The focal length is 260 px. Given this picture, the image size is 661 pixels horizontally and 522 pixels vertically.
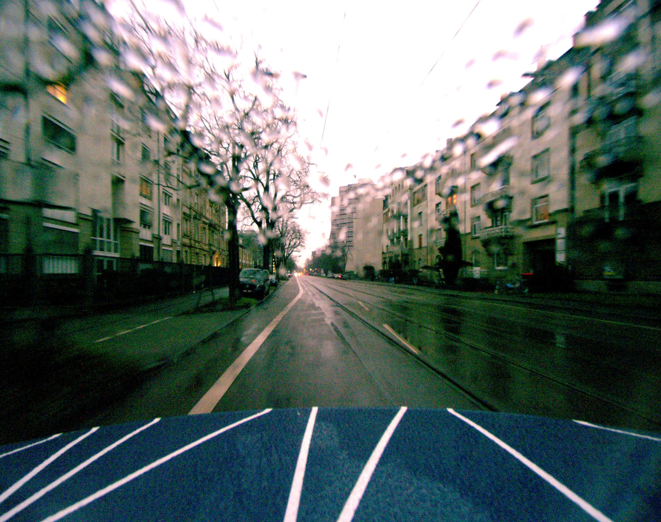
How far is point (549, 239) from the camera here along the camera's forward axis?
20.7m

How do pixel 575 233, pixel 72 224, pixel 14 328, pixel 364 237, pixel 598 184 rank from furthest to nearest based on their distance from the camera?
pixel 364 237 > pixel 575 233 > pixel 598 184 > pixel 72 224 > pixel 14 328

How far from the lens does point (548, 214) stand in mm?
23500

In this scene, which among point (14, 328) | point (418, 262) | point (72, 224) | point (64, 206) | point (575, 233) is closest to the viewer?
point (64, 206)

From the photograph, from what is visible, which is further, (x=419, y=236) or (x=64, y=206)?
(x=419, y=236)

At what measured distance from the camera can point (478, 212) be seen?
2907 centimetres

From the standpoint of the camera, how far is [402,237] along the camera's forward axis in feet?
155

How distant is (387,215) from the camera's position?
189ft

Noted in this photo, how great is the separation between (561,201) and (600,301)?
10.2 meters

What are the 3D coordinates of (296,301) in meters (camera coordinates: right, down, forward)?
(-1.94, 2.31, 14.65)

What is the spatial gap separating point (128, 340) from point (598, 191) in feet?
84.0

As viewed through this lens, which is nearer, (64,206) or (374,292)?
(64,206)

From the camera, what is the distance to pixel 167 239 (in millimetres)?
25938

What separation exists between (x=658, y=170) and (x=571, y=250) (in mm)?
5807

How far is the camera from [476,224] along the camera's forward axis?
97.6 feet

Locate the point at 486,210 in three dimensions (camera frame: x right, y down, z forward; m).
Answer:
(14.82, -4.76, 26.39)

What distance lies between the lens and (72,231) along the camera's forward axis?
47.2 feet

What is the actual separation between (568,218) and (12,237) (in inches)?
1261

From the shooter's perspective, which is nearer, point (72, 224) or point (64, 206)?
point (64, 206)

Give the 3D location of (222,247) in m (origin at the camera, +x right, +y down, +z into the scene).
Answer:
(-18.63, -2.20, 44.38)

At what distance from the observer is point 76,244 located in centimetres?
1471

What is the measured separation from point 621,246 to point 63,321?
2728 centimetres

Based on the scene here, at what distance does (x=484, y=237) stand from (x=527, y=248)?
13.1ft
